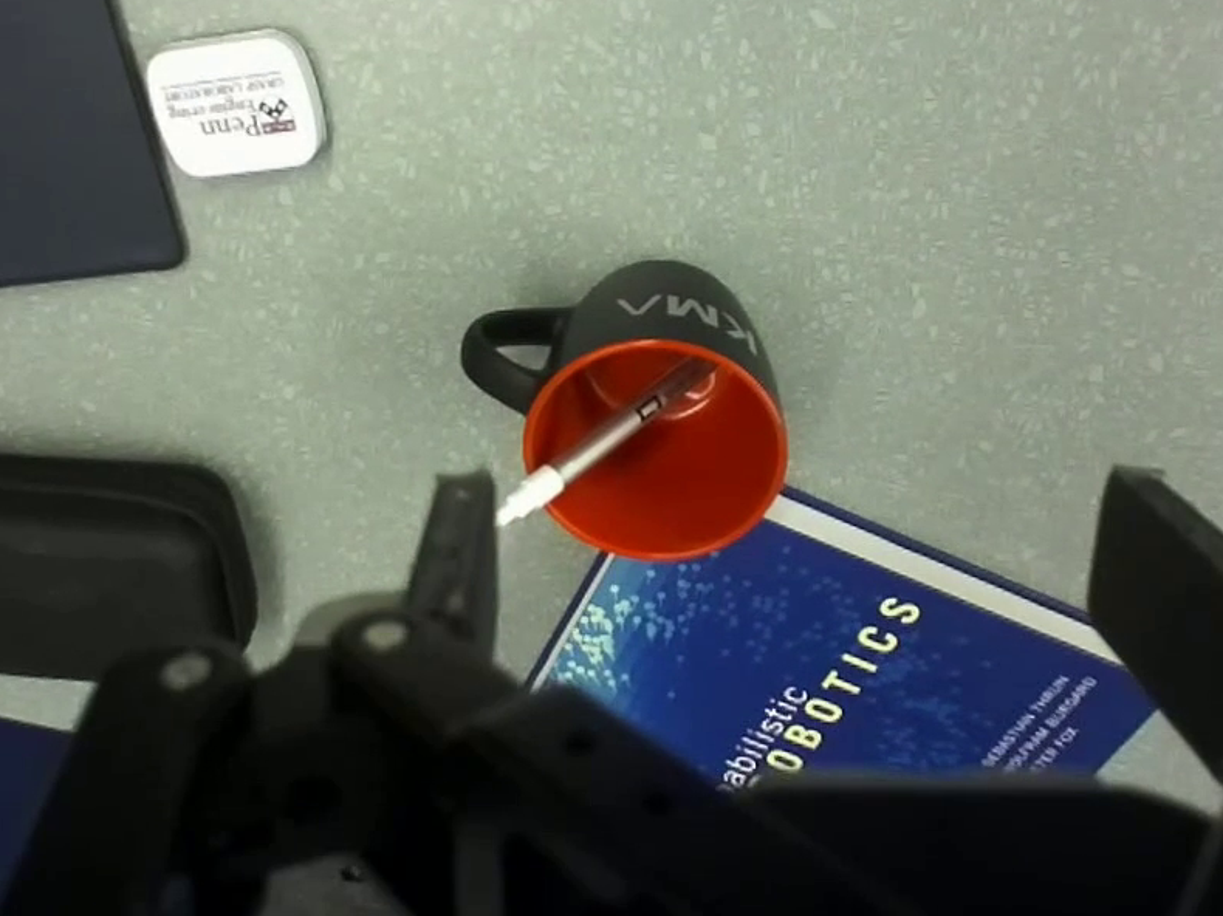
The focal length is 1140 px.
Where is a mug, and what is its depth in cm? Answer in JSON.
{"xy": [680, 491], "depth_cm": 41.8}
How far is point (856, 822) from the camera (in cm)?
9.1
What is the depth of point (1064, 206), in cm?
41.4
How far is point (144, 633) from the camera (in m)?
0.488
